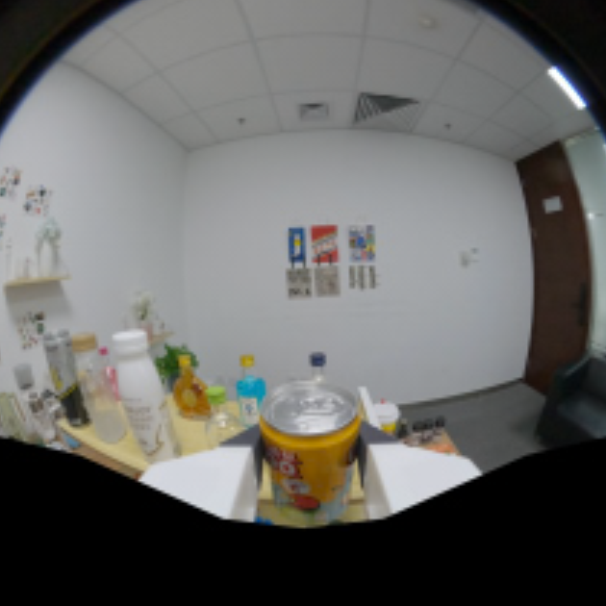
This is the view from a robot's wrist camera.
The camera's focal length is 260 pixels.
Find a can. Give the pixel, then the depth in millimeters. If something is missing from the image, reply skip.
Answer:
(310, 460), 94 mm
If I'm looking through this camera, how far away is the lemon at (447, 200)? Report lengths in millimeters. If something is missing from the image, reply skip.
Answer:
skip
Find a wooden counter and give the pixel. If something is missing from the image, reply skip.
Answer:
(116, 445)
